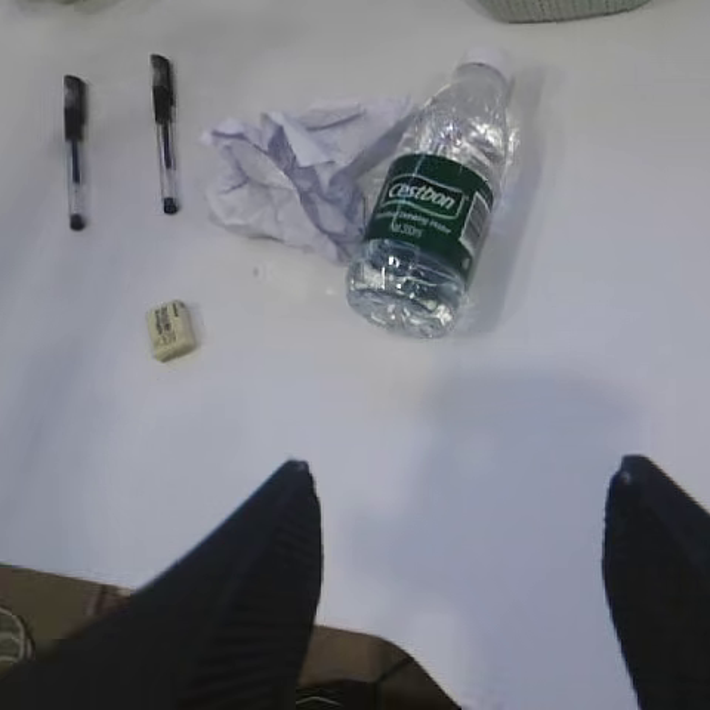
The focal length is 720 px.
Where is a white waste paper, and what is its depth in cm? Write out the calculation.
Location: (289, 185)
Edges: (307, 111), (314, 251)
Size in pixels = sqrt((314 - 307)^2 + (251 - 111)^2) = 140 px
True size: about 7.6 cm
Depth = focal length * true size / size in pixels = 720 * 7.6 / 140 = 39.1 cm
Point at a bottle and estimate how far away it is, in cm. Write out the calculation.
Location: (410, 272)
Edges: (391, 169), (490, 209)
Size in pixels = sqrt((490 - 391)^2 + (209 - 169)^2) = 107 px
True size: about 5.6 cm
Depth = focal length * true size / size in pixels = 720 * 5.6 / 107 = 37.7 cm
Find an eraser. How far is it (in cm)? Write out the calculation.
Location: (170, 321)
Edges: (150, 336), (191, 325)
Size in pixels = sqrt((191 - 150)^2 + (336 - 325)^2) = 42 px
True size: about 2.4 cm
Depth = focal length * true size / size in pixels = 720 * 2.4 / 42 = 41.1 cm
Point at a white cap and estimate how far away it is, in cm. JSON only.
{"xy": [493, 58], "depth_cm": 41.9}
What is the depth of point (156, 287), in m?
0.456
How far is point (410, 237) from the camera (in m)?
0.355
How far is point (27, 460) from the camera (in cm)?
42.5
